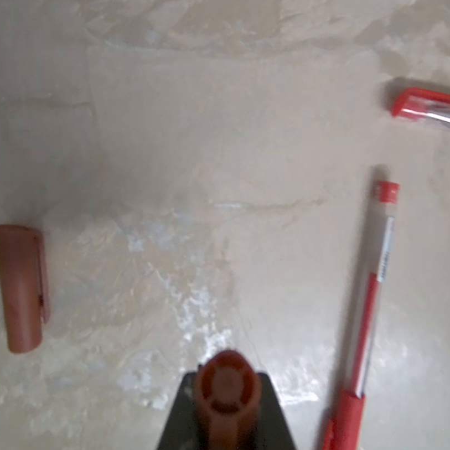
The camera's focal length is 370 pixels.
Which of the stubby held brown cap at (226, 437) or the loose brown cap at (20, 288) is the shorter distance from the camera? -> the stubby held brown cap
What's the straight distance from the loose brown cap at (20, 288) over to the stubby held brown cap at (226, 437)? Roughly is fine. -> around 4in
